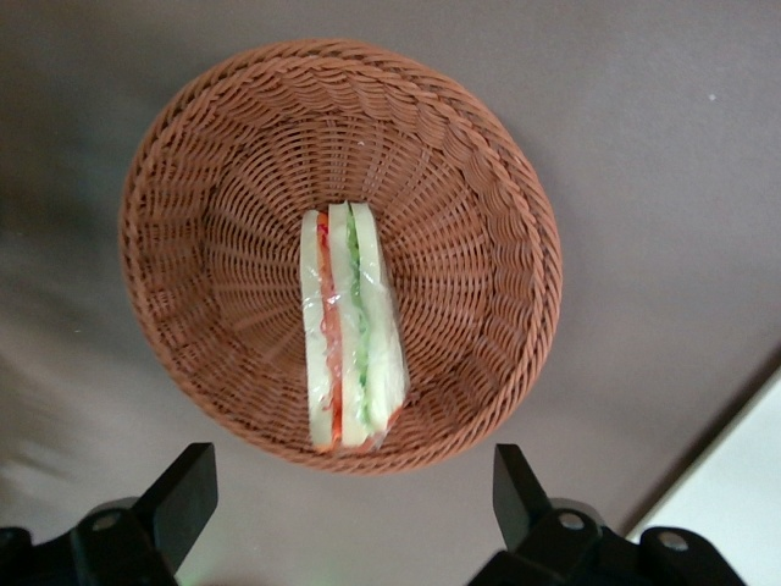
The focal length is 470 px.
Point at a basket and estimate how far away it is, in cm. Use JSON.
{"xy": [220, 219], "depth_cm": 34.6}
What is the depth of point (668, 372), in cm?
34.5
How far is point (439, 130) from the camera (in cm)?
28.0
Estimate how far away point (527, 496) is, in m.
0.115
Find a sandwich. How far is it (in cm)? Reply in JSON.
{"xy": [347, 331], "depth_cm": 27.3}
